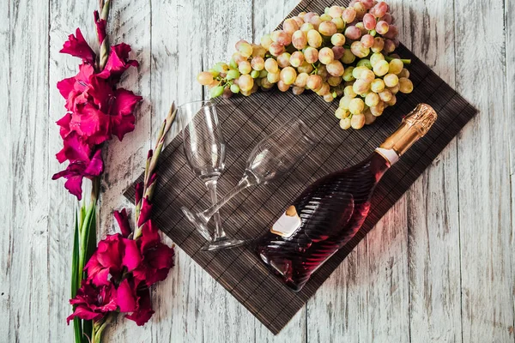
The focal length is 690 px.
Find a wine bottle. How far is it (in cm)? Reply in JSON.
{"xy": [334, 207], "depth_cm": 92.7}
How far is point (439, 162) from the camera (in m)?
1.02
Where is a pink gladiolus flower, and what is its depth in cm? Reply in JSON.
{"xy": [153, 256], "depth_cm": 99.0}
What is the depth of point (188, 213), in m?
0.97
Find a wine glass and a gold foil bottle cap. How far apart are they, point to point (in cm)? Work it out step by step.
Wine glass: pixel (205, 159), depth ≈ 91.7 cm
Gold foil bottle cap: pixel (411, 129), depth ≈ 89.0 cm
Gap in the image plane ≈ 26.9 cm
Depth gap = 91.7 - 89.0 = 2.7 cm
Distance = √(gap in the image plane² + depth gap²) = √(26.9² + 2.7²) = 27.0 cm
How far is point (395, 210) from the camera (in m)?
1.01
